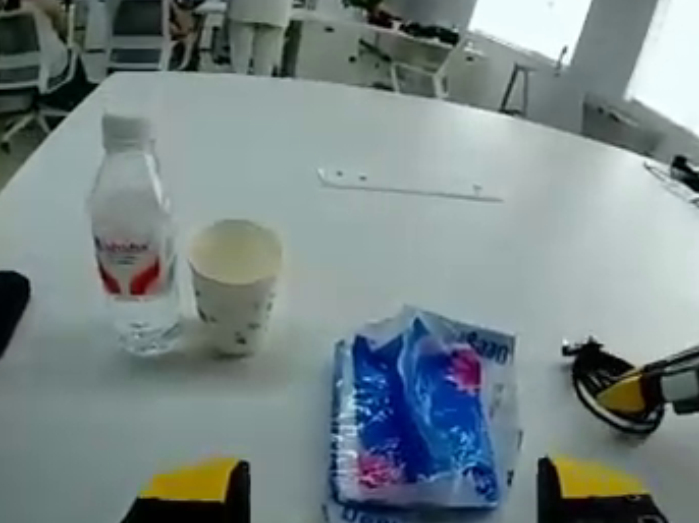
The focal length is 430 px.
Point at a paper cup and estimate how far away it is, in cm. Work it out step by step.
Pixel: (233, 253)
Endpoints: (236, 220), (236, 355)
Size in the image = 355 − 220 = 135 px
Real size ≈ 9.8 cm
Distance = focal length × real size / size in the image = 430 × 9.8 / 135 = 31.2 cm
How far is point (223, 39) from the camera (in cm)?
249.2
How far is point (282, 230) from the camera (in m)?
0.45
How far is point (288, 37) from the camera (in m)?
2.85
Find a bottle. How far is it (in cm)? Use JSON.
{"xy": [133, 233], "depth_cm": 21.2}
